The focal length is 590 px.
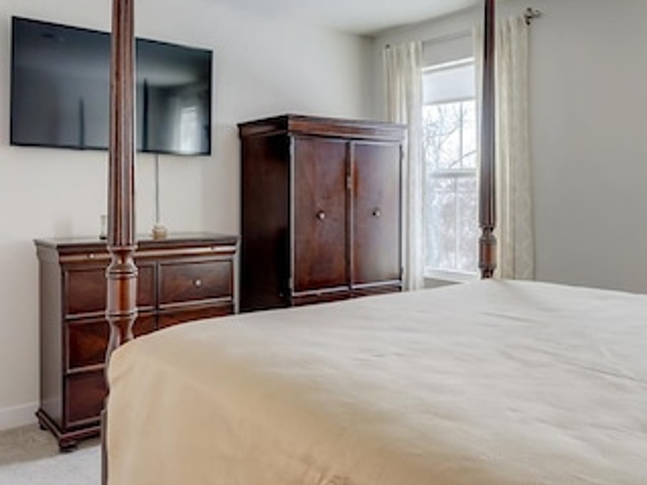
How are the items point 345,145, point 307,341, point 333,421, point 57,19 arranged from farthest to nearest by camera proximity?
point 345,145 > point 57,19 > point 307,341 > point 333,421

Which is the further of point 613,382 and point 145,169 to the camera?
point 145,169

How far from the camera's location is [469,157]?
4.32 meters

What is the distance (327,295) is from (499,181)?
4.56 ft

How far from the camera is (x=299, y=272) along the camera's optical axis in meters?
3.83

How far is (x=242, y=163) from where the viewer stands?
4.18 meters

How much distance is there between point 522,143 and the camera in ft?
12.5

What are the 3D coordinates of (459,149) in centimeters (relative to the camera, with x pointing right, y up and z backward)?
(102, 71, -438)

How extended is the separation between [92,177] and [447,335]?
2726 millimetres

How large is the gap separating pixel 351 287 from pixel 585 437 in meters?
3.25

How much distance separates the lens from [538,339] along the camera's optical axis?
1462 mm

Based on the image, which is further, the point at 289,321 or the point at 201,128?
the point at 201,128

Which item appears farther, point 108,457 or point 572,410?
point 108,457

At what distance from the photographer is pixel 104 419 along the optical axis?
1.64 meters

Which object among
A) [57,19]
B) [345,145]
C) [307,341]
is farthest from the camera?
[345,145]

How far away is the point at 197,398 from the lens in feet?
4.14

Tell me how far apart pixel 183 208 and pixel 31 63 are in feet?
4.10

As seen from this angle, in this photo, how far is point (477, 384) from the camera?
3.68 feet

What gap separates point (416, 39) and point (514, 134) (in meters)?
1.23

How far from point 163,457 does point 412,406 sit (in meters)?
0.63

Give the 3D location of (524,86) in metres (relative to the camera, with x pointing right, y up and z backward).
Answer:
(1.31, 1.03, -3.80)

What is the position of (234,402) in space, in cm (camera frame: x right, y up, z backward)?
(-17, -31, -117)

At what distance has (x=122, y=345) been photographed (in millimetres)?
1589
